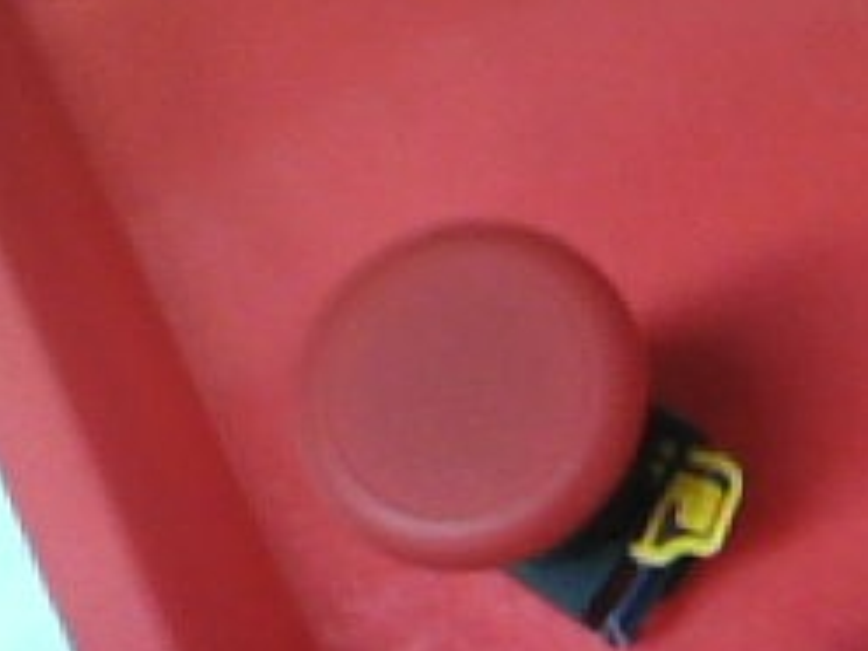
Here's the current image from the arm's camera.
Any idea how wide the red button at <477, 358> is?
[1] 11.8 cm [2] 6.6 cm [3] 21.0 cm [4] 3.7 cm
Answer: 4
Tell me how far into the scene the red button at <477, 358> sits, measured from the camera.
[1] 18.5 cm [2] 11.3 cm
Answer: 1
